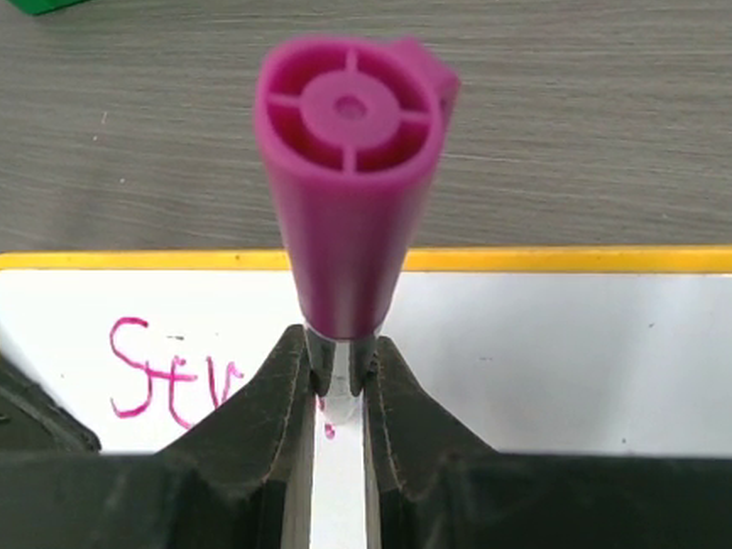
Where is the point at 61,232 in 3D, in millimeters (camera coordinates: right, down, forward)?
(-215, -30, 461)

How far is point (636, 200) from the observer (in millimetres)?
310

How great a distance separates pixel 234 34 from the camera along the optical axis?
462 mm

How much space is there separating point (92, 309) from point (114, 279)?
1.7 centimetres

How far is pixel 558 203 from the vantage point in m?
0.324

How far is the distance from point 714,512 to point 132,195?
1.489ft

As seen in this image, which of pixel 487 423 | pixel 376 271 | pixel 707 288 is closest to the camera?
pixel 376 271

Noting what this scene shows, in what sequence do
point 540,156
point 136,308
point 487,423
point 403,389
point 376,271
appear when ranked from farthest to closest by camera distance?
point 540,156 > point 136,308 > point 487,423 > point 403,389 > point 376,271

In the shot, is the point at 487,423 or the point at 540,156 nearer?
the point at 487,423

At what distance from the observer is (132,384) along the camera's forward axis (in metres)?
0.226

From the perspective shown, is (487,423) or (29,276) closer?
(487,423)

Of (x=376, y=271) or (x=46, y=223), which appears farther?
(x=46, y=223)

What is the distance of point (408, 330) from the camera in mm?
185

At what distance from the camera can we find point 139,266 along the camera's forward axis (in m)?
0.212

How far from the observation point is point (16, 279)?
23.6 cm

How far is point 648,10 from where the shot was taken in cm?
34.1

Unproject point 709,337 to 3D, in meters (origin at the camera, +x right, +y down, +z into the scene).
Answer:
(0.079, 0.014, 0.153)

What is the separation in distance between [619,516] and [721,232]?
296 mm

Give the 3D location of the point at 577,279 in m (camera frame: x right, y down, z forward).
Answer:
(0.051, 0.001, 0.161)

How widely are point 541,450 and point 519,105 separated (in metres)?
0.220

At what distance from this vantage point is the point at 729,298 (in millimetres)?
149

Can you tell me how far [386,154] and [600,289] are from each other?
122 millimetres

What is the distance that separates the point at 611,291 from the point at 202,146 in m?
0.336
